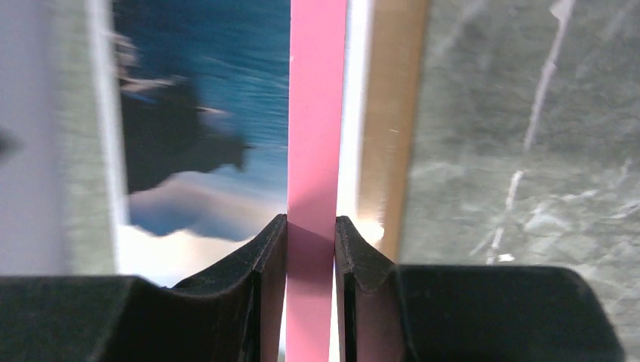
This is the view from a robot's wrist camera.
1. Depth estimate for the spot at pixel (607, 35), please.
7.3 inches
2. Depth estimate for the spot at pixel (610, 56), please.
7.3 inches
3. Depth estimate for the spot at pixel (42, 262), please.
17.8 inches
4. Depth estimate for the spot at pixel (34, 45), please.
15.1 inches
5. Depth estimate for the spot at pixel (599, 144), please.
7.7 inches
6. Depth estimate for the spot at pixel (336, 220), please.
5.2 inches
